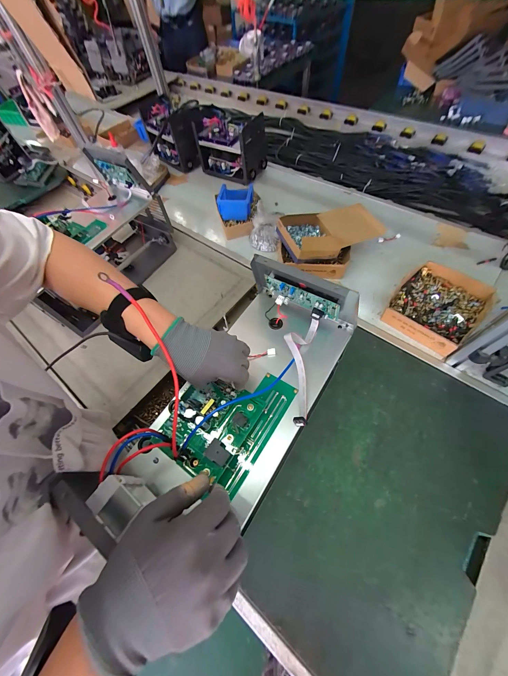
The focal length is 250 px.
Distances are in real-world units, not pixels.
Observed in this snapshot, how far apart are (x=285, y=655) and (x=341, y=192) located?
1.274 m

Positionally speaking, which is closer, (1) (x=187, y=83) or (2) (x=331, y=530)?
(2) (x=331, y=530)

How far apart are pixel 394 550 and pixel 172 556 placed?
459 millimetres

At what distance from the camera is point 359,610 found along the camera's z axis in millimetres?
419

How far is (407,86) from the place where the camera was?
1.429 meters

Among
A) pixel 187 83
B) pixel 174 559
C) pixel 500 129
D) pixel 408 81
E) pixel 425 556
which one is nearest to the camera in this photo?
pixel 174 559

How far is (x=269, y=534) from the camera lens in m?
0.473

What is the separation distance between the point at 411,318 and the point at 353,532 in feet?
1.621

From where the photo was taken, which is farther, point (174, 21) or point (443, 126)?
point (174, 21)

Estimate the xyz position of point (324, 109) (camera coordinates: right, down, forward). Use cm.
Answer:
(36.9, -120.7, 136.4)

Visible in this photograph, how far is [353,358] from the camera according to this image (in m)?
0.619

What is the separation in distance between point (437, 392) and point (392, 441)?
0.161m

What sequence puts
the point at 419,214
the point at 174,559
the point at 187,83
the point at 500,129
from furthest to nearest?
1. the point at 187,83
2. the point at 500,129
3. the point at 419,214
4. the point at 174,559

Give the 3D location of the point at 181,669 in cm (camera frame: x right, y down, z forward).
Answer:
(-29.8, 136.2, 102.0)

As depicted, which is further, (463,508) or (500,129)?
(500,129)

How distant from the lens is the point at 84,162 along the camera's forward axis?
1.356 metres

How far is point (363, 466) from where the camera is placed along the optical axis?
1.704ft

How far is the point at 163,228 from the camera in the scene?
33.74 inches

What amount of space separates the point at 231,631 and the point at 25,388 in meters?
1.375

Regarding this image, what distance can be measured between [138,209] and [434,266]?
34.36 inches

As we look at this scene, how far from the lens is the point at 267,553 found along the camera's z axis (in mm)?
461

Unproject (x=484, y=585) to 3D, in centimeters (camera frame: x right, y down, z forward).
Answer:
(38.2, 41.1, 42.5)

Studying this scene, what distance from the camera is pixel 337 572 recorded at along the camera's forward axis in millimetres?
442
